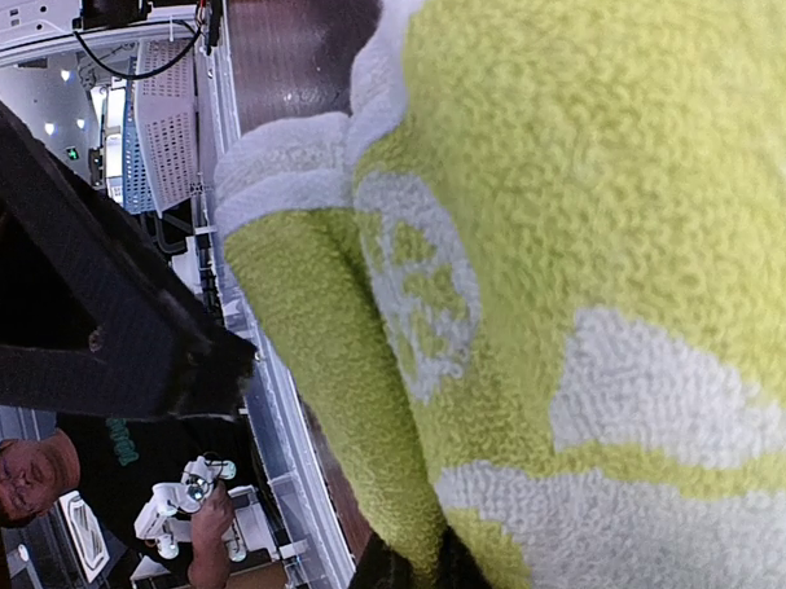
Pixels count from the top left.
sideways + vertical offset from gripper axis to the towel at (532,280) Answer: Right 1.1 cm, up 6.9 cm.
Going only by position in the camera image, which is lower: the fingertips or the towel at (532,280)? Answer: The fingertips.
